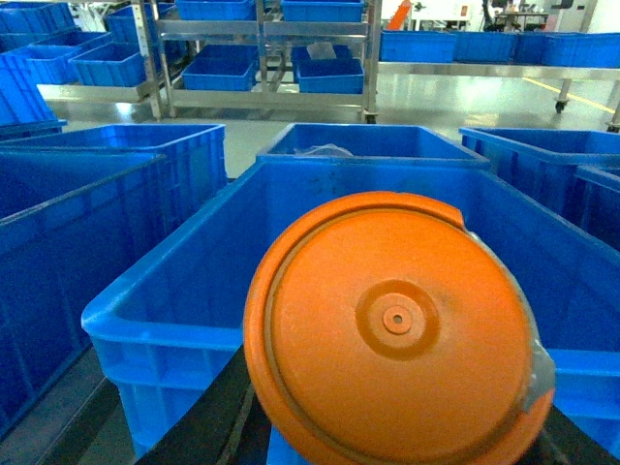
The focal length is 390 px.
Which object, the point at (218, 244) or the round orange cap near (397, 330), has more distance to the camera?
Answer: The point at (218, 244).
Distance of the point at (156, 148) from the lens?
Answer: 62.9 cm.
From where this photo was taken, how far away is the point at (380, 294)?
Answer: 6.4 cm.
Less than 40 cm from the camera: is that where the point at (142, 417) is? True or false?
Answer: True.
